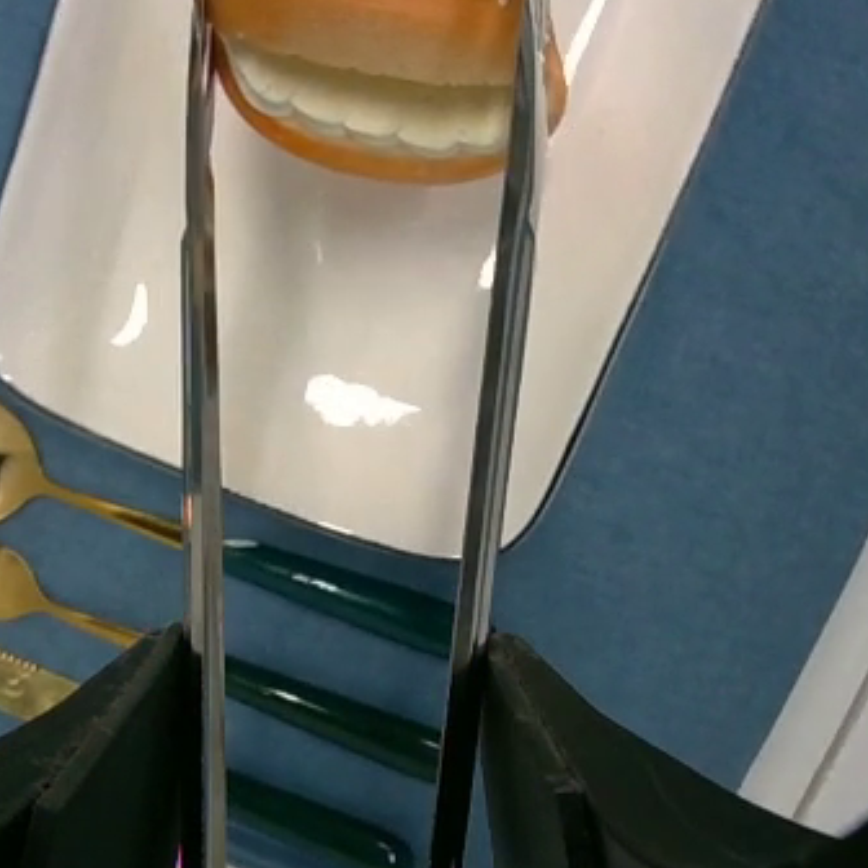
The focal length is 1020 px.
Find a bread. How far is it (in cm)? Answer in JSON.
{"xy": [378, 42], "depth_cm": 17.4}
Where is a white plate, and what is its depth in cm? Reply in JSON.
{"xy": [86, 269], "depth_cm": 25.2}
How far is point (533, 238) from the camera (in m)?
0.237
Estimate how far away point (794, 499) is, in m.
0.281
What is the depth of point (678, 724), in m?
0.297
